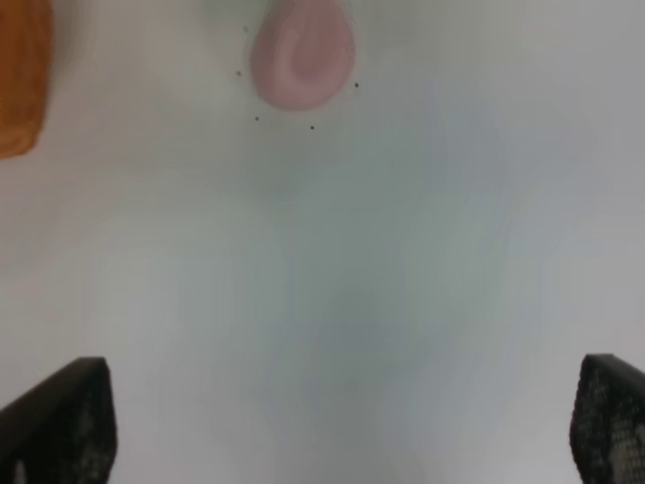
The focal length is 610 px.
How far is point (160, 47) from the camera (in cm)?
40.5
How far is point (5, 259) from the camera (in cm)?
38.5
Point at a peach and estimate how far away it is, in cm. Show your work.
Location: (300, 55)
Edge pixels: (250, 55), (355, 55)
Size in the image = 355 - 250 = 105 px
Actual size ≈ 6.7 cm
Depth = focal length · actual size / size in the image = 610 · 6.7 / 105 = 38.9 cm
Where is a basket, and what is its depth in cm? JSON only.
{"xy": [20, 82], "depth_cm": 33.0}
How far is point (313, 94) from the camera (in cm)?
37.2
